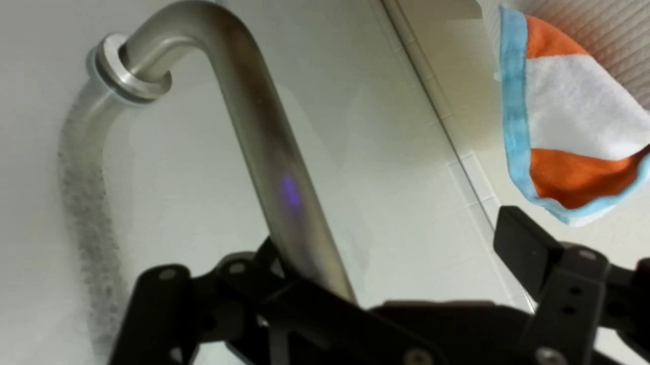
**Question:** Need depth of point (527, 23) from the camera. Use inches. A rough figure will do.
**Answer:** 14 inches

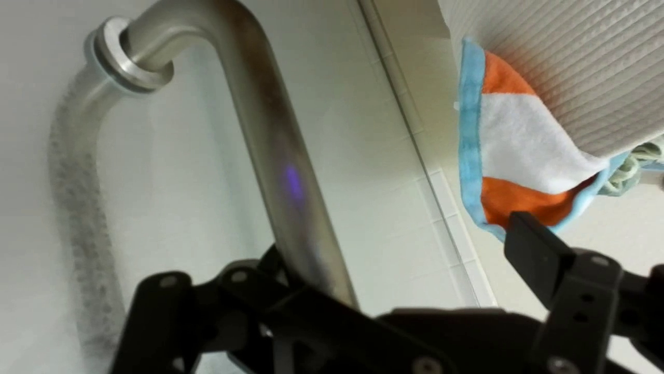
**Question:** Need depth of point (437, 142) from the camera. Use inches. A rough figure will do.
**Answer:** 36 inches

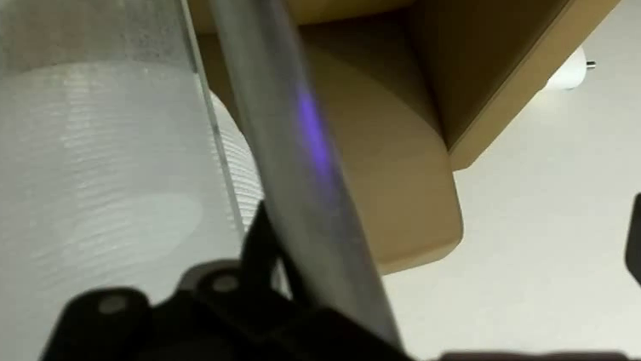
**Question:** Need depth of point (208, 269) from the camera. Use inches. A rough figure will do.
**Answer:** 5 inches

